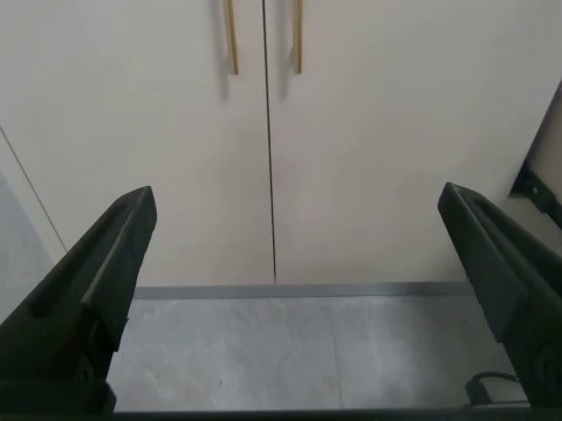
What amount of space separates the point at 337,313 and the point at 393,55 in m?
0.555

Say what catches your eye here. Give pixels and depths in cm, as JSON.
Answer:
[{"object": "cabinet doors", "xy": [390, 139], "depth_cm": 56.5}]

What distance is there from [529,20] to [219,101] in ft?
1.303

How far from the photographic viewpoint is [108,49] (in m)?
0.474

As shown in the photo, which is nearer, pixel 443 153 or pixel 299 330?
pixel 443 153

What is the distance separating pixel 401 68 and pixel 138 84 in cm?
34.6

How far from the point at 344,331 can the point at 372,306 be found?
0.093 metres

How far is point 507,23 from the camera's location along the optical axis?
0.465 meters

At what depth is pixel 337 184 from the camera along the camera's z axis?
24.26 inches

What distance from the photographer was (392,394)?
2.330ft

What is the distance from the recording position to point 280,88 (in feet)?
1.681

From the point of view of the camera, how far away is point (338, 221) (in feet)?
2.192

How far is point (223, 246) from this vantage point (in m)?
0.699

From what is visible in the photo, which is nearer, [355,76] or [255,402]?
[355,76]

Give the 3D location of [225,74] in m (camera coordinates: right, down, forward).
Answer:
(-0.074, -0.178, 0.498)

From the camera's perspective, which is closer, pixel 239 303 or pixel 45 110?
pixel 45 110

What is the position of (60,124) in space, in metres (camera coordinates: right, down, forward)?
(-0.318, -0.124, 0.537)

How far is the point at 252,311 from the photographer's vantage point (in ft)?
2.765
